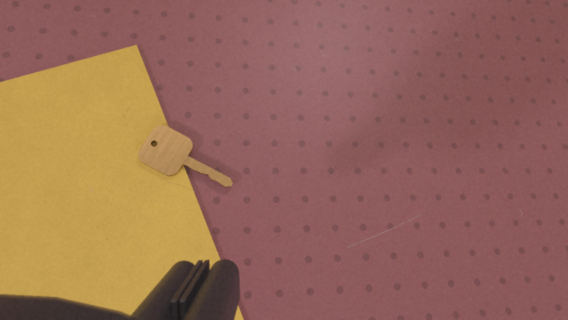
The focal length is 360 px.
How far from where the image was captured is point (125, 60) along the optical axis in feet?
0.768

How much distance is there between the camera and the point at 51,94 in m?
0.221

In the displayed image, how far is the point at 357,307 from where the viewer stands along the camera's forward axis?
218 millimetres

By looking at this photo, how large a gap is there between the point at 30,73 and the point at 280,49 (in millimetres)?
162

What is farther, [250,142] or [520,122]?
[520,122]

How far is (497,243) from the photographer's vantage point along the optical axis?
24.4 centimetres

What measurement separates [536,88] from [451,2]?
0.097 meters

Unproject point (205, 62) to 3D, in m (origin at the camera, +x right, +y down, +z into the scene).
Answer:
(-0.054, -0.067, 0.245)

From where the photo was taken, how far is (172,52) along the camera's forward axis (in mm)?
243

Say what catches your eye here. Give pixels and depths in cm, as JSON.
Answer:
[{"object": "key", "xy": [175, 155], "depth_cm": 21.9}]

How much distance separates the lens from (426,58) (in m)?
0.276

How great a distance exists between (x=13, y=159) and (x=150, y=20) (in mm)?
122

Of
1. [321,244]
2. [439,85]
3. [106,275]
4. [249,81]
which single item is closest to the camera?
[106,275]

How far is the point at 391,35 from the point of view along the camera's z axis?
276mm

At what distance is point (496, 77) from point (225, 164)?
0.222m

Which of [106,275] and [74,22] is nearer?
[106,275]

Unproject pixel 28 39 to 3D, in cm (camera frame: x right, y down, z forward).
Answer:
(-16.4, -7.7, 23.0)

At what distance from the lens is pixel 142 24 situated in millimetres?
245
